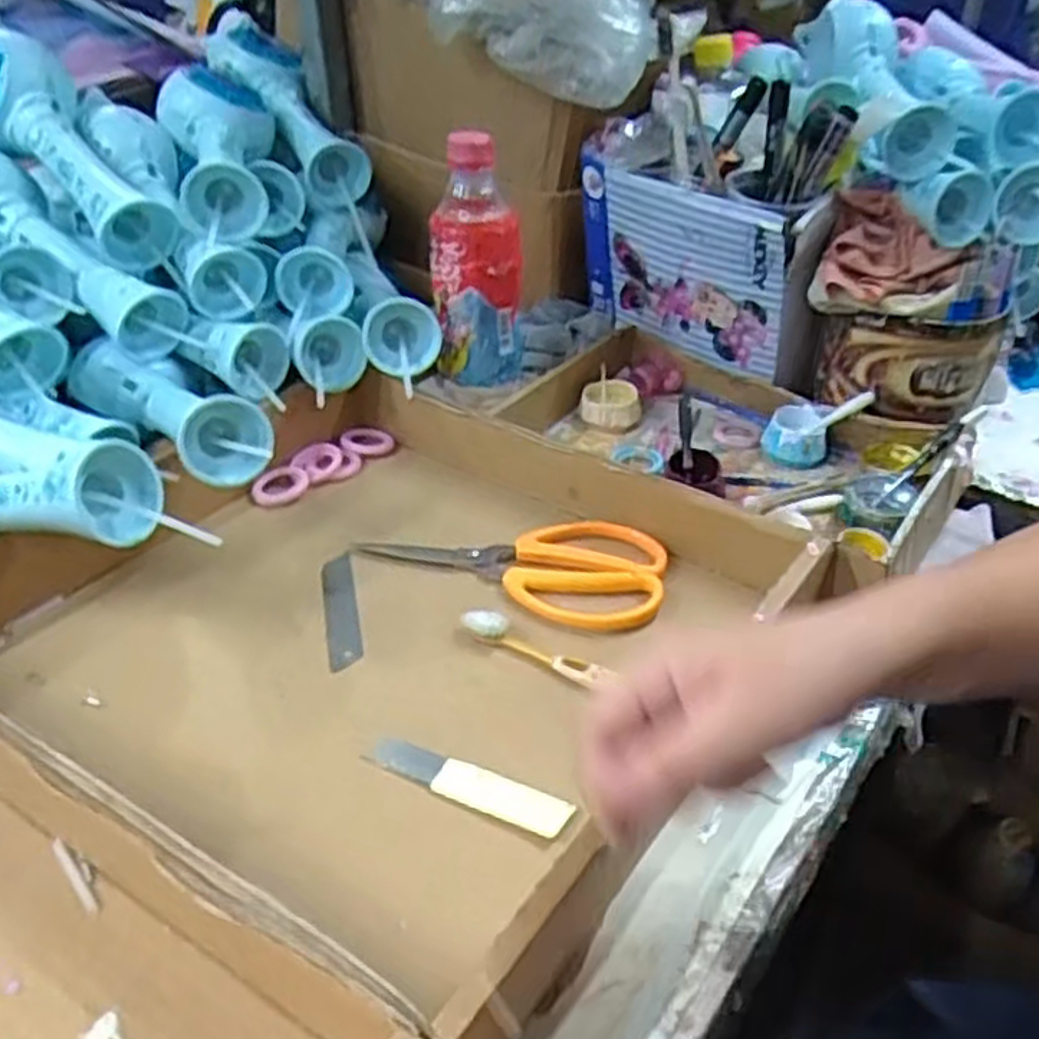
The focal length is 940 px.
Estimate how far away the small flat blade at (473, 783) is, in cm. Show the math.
Edges: (373, 748), (566, 824)
Actual span: about 9.8 cm
Apparent span = sqrt((566 - 373)^2 + (824 - 748)^2) = 207 px
Distance = focal length * actual span / apparent span = 940 * 9.8 / 207 = 44.5 cm
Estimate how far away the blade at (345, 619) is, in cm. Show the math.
Edges: (336, 556), (347, 668)
Actual span: about 6.4 cm
Apparent span = sqrt((347 - 336)^2 + (668 - 556)^2) = 113 px
Distance = focal length * actual span / apparent span = 940 * 6.4 / 113 = 53.2 cm
